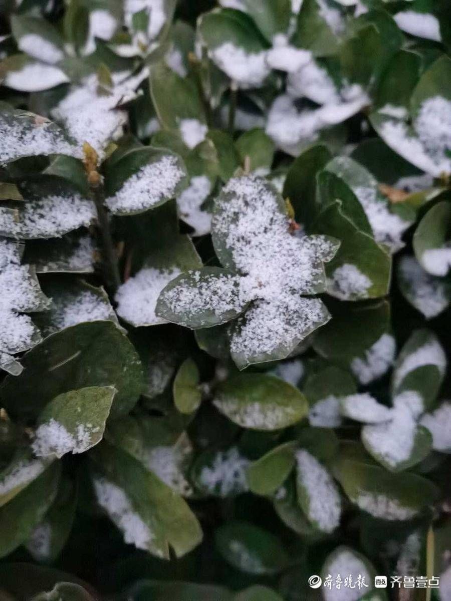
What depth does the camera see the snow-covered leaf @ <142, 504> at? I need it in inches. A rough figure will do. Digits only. 10
